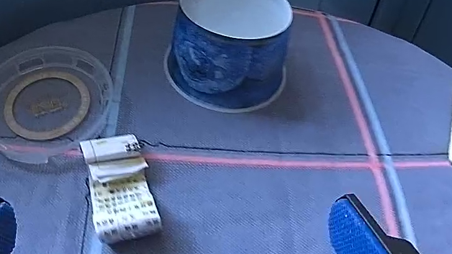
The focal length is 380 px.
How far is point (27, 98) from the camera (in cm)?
23.7
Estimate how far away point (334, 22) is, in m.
0.308
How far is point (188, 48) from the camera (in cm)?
22.6
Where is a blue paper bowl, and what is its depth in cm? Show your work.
Location: (226, 59)
Opposite edges: (172, 36), (286, 50)
Size in the image = √((286 - 172)² + (50 - 36)²) = 115 px
True size ≈ 6.9 cm
Distance = focal length × true size / size in the image = 380 × 6.9 / 115 = 22.8 cm
